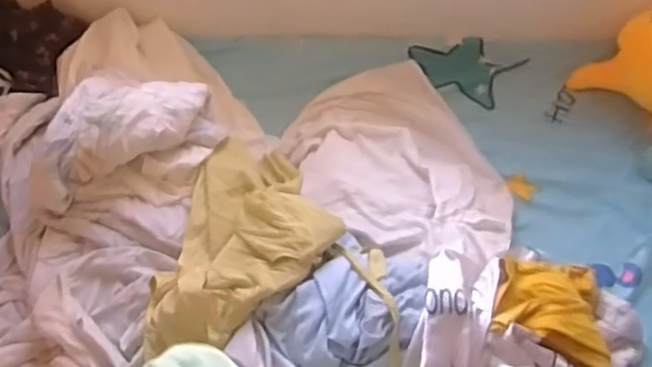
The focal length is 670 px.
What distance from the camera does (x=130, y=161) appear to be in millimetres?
1105

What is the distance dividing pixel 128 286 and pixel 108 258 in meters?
0.060

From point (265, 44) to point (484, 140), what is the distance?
0.481 metres

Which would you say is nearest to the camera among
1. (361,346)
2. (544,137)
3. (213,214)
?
(361,346)

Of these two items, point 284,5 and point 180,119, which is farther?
point 284,5

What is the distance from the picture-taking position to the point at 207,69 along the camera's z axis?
1.405 metres

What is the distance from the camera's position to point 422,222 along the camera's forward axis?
1087 mm

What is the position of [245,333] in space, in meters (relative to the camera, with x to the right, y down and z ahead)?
(-0.114, 0.212, 0.929)

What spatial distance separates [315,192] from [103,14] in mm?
613

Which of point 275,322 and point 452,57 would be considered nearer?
point 275,322

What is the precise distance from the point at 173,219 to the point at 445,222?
430 millimetres

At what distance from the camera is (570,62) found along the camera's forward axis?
138.9cm

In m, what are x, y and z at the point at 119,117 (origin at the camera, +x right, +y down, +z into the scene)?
(-0.330, -0.107, 1.037)

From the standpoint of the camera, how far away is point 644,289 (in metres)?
1.109

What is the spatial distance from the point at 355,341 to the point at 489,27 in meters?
0.729

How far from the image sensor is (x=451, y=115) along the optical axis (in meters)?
1.287

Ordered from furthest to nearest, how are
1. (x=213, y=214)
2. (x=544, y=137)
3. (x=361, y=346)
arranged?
(x=544, y=137)
(x=213, y=214)
(x=361, y=346)

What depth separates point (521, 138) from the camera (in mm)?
1294

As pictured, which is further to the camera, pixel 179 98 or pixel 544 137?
pixel 544 137

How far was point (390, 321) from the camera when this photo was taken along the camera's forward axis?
0.917 meters

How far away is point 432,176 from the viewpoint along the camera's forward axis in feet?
3.784

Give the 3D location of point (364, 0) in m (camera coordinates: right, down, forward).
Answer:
(0.066, -0.350, 1.342)

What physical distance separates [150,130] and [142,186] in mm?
115
